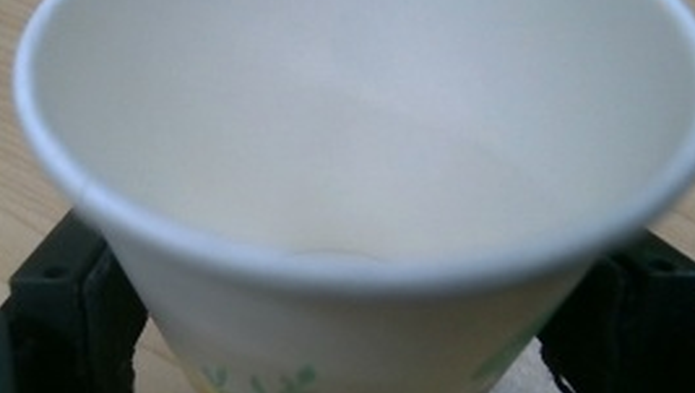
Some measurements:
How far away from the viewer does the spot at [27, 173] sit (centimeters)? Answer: Depth: 15.1 centimeters.
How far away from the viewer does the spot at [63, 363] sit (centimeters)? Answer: Depth: 6.6 centimeters.
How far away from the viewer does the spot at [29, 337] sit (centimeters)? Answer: Depth: 6.5 centimeters.
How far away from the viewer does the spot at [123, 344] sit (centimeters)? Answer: Depth: 7.6 centimeters.
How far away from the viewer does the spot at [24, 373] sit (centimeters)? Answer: Depth: 6.1 centimeters.
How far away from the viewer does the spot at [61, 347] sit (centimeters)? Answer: Depth: 6.6 centimeters.
